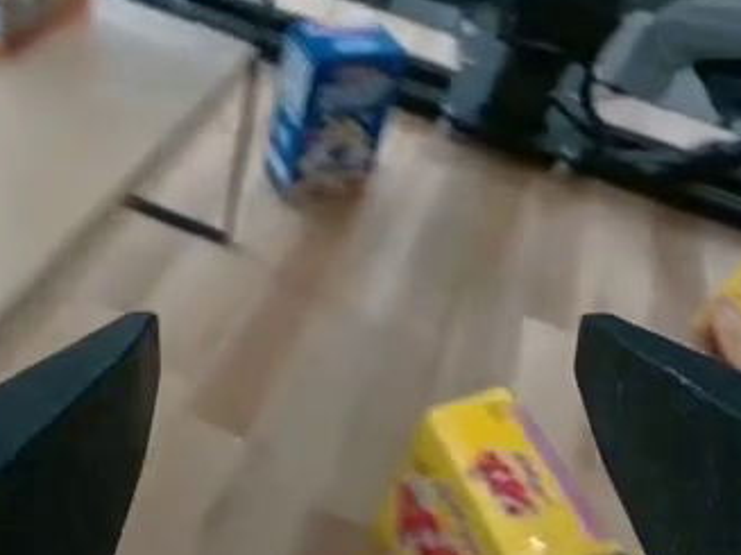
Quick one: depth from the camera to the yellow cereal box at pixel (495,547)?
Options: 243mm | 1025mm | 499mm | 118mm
243mm

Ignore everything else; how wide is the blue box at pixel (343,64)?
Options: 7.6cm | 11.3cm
7.6cm

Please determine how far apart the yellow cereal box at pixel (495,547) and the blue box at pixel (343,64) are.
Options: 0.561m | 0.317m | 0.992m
0.317m

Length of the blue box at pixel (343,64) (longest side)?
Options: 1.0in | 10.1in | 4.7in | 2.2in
4.7in

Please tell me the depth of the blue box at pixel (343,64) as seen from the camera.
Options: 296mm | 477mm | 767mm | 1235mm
477mm

